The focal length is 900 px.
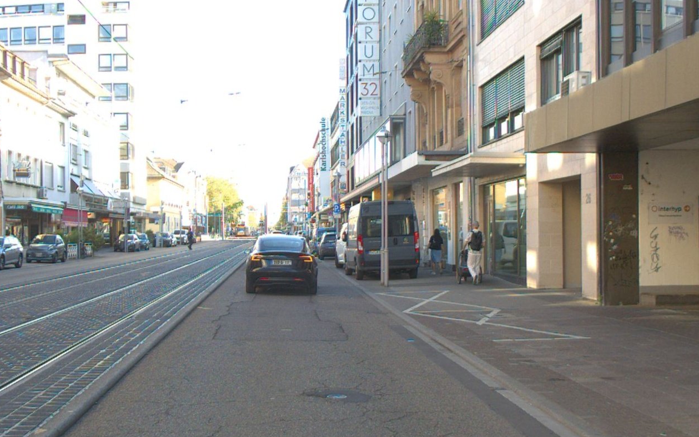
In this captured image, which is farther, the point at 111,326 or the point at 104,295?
the point at 104,295

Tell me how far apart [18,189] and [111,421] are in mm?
52371

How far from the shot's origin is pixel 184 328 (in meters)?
13.9

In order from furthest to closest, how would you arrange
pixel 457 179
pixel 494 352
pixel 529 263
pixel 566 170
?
pixel 457 179, pixel 529 263, pixel 566 170, pixel 494 352

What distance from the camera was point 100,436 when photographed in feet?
21.5

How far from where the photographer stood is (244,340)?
12517 mm

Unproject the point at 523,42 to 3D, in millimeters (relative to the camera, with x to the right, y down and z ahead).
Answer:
(4646, -4493, 24398)

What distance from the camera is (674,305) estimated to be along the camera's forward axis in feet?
56.2

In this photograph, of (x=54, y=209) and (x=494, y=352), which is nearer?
(x=494, y=352)

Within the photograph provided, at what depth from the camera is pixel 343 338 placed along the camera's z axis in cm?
1281

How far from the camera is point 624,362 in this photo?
10376 millimetres

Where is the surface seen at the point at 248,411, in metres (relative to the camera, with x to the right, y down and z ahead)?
(-0.86, 1.57, 7.60)

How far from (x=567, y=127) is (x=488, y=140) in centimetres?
1233

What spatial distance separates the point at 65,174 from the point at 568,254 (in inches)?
2095

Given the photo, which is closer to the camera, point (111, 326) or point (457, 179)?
point (111, 326)

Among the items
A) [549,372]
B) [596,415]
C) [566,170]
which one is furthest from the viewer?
[566,170]

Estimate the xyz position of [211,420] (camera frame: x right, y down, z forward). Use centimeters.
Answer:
(-113, 158, 728)

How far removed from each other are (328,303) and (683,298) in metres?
7.14

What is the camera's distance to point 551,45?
2235 cm

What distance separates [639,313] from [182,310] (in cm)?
799

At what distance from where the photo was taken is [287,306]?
18.2 meters

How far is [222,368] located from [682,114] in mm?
12316

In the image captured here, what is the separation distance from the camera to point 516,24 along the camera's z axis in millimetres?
25069
